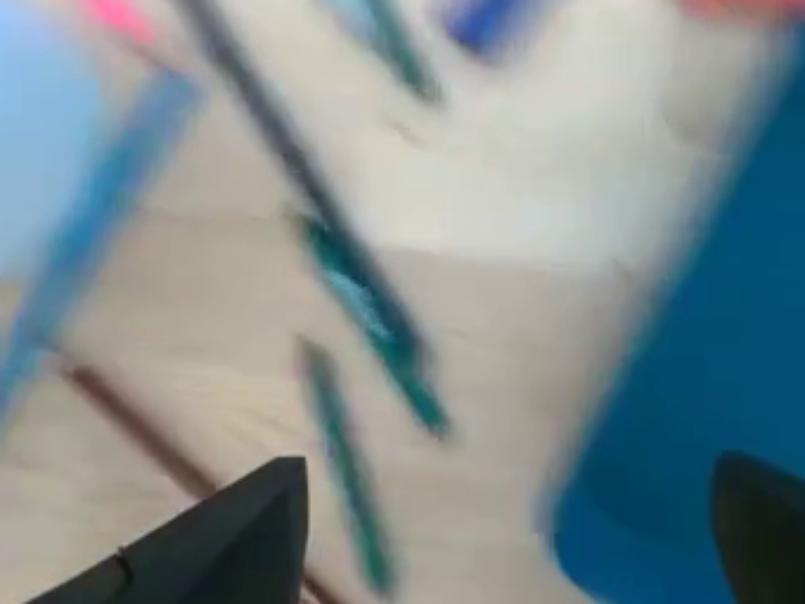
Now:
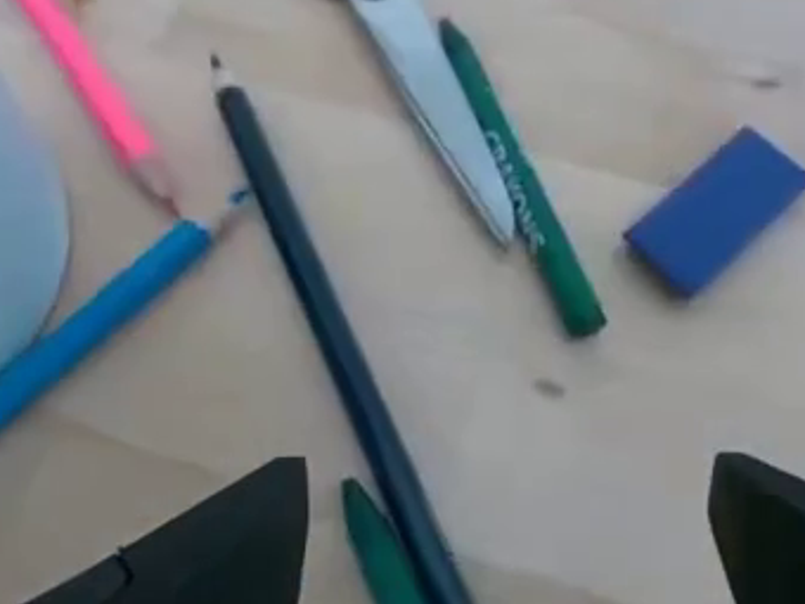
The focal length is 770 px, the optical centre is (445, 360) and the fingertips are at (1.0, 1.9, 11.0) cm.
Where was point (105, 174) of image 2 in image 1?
[114, 46]
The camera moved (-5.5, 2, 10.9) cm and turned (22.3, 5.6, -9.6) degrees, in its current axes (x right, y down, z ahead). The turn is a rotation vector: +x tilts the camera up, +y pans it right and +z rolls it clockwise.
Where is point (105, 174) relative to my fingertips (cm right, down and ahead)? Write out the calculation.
In image 1: (114, 46)
Lens distortion: small
Without the rotation = (114, 46) rotated by (-22.3, -5.6, 9.6) degrees = (86, 301)
Disparity in y = 301 - 174 = 127 px
Pixels from centre = 301 - 360 = -59 px
Depth = (focal length × move down - pixels from centre × move ahead) / disparity = (770 × 2 - (-59) × 10.9) / 127 = (1540 - (-643.1)) / 127 = 2183.1 / 127 = 17.2 cm
Right of the camera = (x - centre x) × depth / focal length = (105 - 445) × 17.2 / 770 = -7.6 cm
Down from the camera = (y - centre y) × depth / focal length = (174 - 360) × 17.2 / 770 = -4.2 cm
From the fingertips = (right, down, depth) - fingertips = (-7.6, -4.2, 17.2) - (1.0, 1.9, 11.0) = (-8.6, -6.1, 6.2) cm
Between the fingers? no
